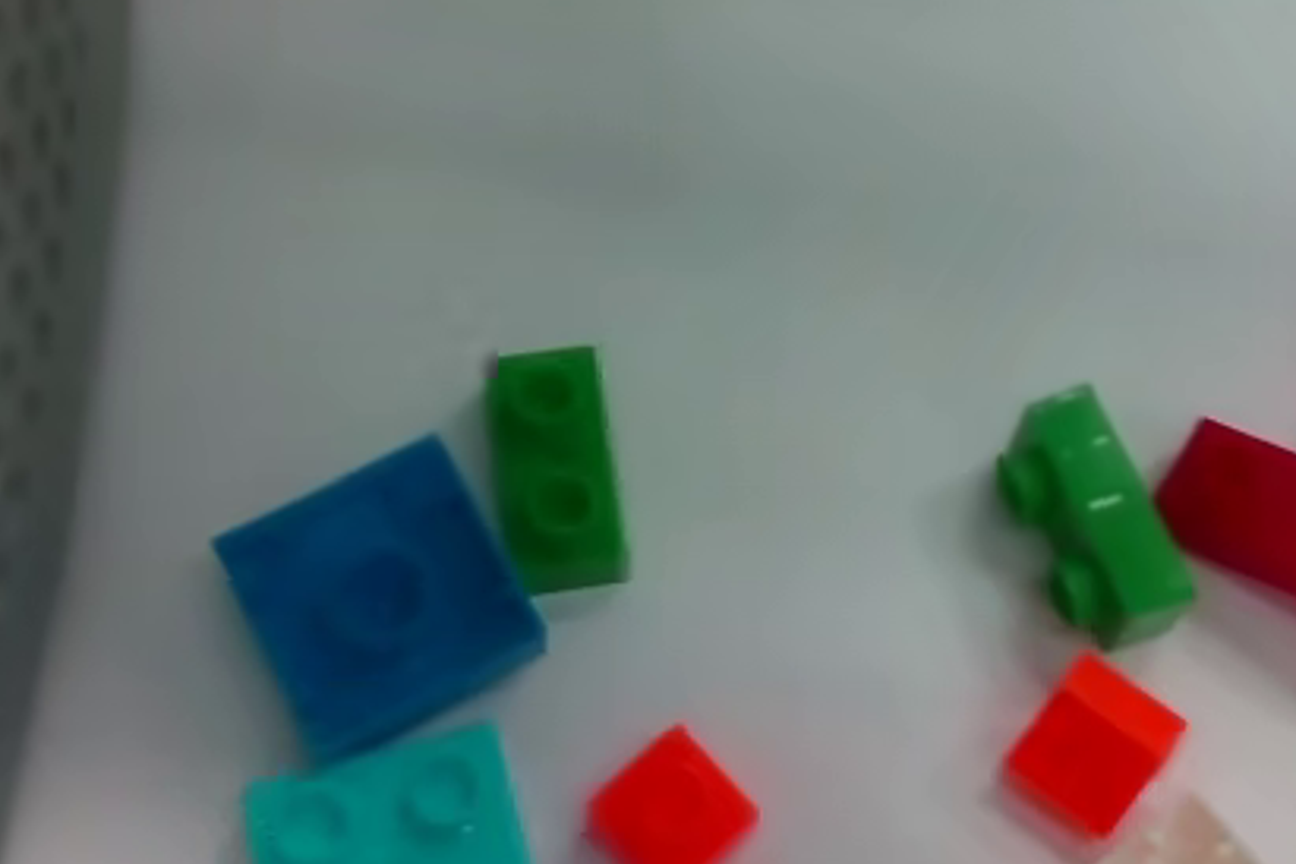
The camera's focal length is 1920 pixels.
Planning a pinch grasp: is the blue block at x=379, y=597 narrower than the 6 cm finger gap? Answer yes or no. yes
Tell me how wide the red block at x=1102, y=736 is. My estimate is 1.5 cm.
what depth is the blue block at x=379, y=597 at About 24.0 cm.
